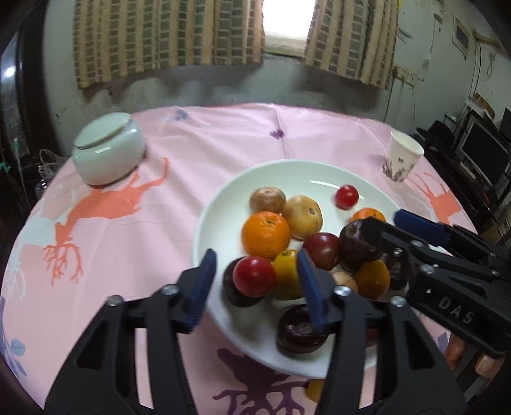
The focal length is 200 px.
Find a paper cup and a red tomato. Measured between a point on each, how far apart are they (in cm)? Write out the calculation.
Paper cup: at (405, 152), depth ≈ 24.3 cm
Red tomato: at (252, 274), depth ≈ 12.0 cm
Difference across the image ≈ 27.7 cm
Depth difference = 24.3 − 12.0 = 12.3 cm
Straight-line distance = √(difference across the image² + depth difference²) = √(27.7² + 12.3²) = 30.3 cm
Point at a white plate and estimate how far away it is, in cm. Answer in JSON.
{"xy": [251, 327], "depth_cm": 13.3}
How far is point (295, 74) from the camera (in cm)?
75.4
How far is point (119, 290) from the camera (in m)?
0.147
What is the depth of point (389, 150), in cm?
27.6
